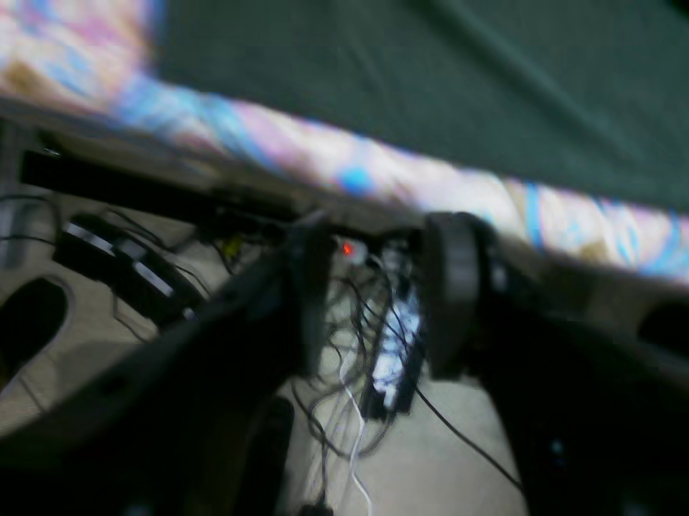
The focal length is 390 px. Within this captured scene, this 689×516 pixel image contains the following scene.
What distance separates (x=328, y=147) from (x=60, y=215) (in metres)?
0.892

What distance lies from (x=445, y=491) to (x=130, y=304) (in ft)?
2.913

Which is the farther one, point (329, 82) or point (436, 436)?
point (436, 436)

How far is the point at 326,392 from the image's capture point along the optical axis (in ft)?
3.110

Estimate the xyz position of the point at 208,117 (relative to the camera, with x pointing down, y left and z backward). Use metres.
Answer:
(-0.055, 0.052, -0.160)

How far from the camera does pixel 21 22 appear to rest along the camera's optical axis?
0.150 meters

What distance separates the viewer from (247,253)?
84.7 centimetres

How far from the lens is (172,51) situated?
15.6cm

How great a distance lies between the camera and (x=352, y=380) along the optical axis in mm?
945

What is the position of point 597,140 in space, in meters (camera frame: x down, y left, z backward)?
(-0.057, -0.122, -0.175)

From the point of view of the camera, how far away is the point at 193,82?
0.158m

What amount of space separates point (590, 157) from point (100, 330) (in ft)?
3.202

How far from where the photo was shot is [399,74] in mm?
163

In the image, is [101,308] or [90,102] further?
[101,308]

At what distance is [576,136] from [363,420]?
0.920 metres

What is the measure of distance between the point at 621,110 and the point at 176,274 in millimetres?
856

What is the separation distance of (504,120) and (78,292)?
3.135 ft

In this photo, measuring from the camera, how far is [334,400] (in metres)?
0.950

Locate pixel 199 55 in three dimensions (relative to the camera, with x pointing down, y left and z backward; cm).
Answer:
(-7.7, 5.5, -15.7)

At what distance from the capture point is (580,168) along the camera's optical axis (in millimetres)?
176

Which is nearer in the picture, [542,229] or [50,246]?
[542,229]
